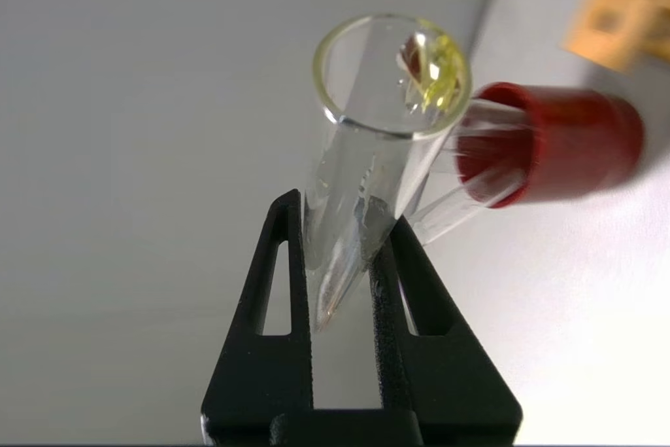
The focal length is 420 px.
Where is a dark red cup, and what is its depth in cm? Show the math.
Position in the image: (577, 148)
Edges: (545, 201), (555, 87)
Size in the image = sqrt((555 - 545)^2 + (201 - 87)^2) = 114 px
Physical size: about 7.3 cm
Distance from the camera = focal length * physical size / size in the image = 420 * 7.3 / 114 = 26.9 cm
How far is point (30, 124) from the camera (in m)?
0.370
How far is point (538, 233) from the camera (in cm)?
35.4
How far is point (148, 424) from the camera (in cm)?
73.1
